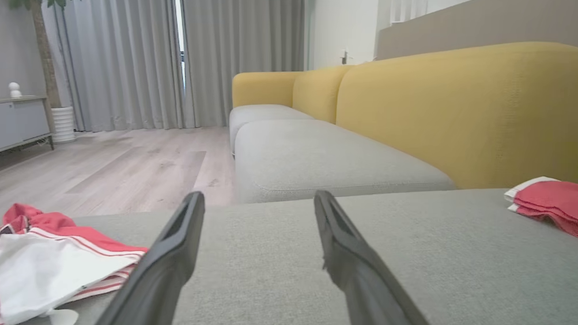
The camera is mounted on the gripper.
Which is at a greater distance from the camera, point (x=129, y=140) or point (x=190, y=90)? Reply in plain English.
Point (x=190, y=90) is farther.
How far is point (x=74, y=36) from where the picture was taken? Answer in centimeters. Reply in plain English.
Looks like 309 centimetres.
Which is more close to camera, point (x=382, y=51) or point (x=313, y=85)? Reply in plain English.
Point (x=382, y=51), by the look of it.
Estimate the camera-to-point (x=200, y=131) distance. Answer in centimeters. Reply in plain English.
333 centimetres or so.
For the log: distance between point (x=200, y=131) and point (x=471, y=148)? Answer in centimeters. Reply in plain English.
I get 299 centimetres.
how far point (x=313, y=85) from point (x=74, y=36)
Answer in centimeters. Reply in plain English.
I'd say 302 centimetres.
